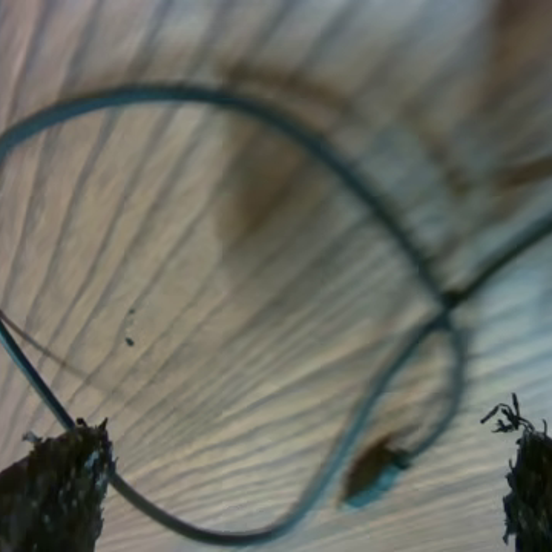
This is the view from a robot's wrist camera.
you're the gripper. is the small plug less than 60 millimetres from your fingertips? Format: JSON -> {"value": false}
